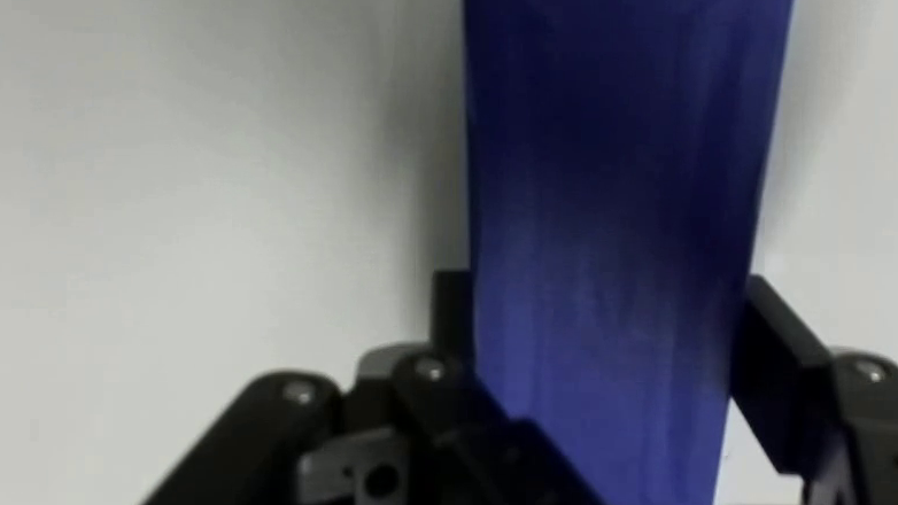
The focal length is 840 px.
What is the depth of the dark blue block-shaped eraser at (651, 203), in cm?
14.3
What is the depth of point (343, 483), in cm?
11.6
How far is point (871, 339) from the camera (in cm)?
19.3
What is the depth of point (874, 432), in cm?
10.1
